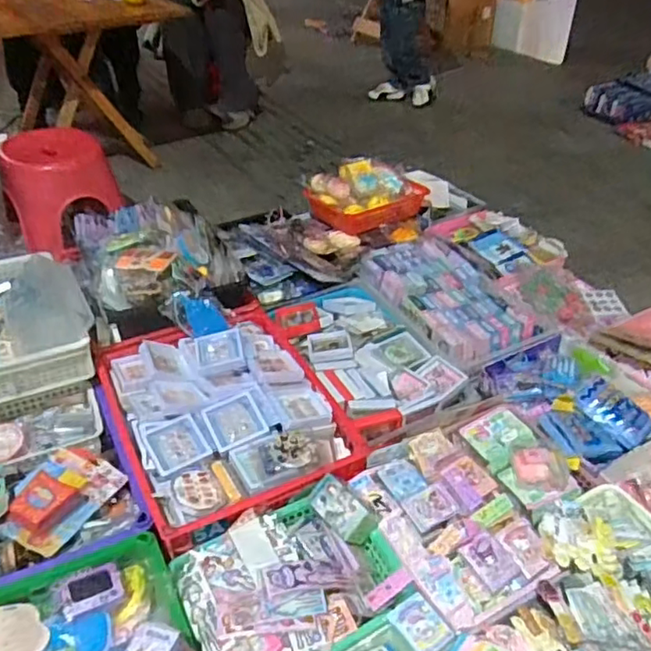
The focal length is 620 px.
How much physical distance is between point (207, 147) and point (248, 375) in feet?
4.34

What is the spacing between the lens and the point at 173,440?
1003 millimetres

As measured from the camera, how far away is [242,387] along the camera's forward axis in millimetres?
1101

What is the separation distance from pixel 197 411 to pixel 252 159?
1.40m

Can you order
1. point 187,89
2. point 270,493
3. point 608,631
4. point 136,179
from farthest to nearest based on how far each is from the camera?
1. point 187,89
2. point 136,179
3. point 270,493
4. point 608,631

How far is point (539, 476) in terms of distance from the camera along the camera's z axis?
3.286ft

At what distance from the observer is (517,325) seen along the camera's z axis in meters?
1.32

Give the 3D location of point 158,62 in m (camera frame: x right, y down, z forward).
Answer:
(-0.663, -1.045, 2.465)

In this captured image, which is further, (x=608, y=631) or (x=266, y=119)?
(x=266, y=119)

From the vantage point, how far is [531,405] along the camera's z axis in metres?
1.14

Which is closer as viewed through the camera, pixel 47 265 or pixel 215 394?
pixel 215 394

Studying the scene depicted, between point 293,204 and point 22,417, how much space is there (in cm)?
122.4

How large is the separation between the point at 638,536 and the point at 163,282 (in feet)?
2.99

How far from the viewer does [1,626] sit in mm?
782

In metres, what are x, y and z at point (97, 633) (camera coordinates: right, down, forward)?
(-0.292, 0.394, 0.793)

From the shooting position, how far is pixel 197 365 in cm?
114.7

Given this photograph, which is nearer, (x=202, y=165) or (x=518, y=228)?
(x=518, y=228)

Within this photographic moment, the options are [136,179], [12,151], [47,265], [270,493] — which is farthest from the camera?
[136,179]

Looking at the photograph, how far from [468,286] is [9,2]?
164.2 centimetres

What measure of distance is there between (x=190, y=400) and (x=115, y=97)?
1806 millimetres

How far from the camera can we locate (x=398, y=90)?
8.889ft

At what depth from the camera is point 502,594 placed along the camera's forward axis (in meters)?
0.83

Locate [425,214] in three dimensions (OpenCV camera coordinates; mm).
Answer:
(278, -310, 1727)
